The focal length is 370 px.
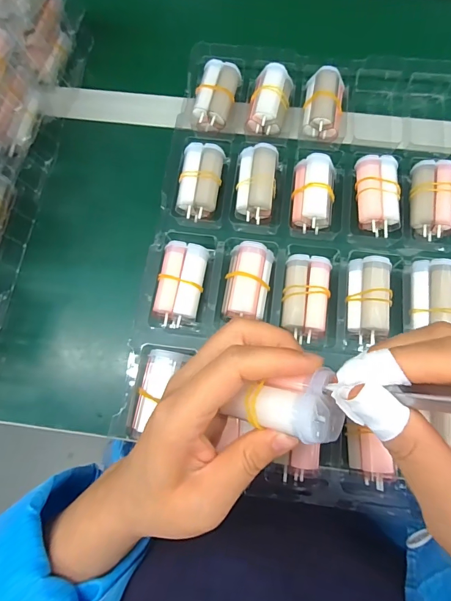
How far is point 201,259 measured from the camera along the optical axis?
0.308 meters

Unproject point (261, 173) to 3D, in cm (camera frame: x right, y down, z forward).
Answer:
(3.2, -11.1, 31.4)

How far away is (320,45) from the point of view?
5.062ft

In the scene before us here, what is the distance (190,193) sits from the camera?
32.0 cm

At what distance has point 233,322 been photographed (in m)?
0.203

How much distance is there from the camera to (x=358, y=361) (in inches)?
6.09

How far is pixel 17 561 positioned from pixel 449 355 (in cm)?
23.9

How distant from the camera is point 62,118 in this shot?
1.245 feet

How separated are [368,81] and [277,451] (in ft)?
1.201

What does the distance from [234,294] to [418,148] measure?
224 millimetres

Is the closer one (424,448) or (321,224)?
(424,448)

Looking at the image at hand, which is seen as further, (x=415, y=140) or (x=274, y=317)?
(x=415, y=140)

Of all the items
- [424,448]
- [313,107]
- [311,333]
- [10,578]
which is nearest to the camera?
[424,448]

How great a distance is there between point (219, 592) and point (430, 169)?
33.7 centimetres

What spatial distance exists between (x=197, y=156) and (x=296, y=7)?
5.237 feet

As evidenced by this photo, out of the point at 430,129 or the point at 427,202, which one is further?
the point at 430,129

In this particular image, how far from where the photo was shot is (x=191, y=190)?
0.321m

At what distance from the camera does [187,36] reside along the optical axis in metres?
1.248

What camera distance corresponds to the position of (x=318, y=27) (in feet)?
4.878

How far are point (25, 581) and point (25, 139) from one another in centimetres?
32.9

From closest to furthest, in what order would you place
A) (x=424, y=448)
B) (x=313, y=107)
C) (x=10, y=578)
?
(x=424, y=448), (x=10, y=578), (x=313, y=107)

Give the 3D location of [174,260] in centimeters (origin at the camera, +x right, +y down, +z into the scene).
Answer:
(-4.0, -3.4, 30.3)

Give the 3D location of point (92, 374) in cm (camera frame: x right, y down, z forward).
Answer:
(-10.7, 5.9, 31.6)
